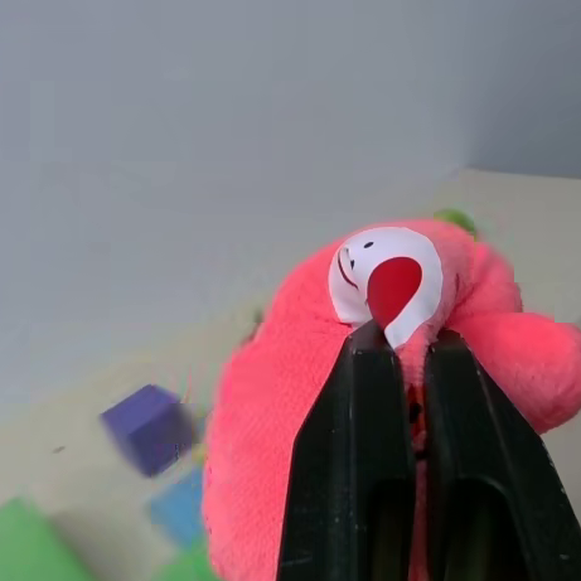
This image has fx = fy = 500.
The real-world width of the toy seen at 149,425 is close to 54 mm.
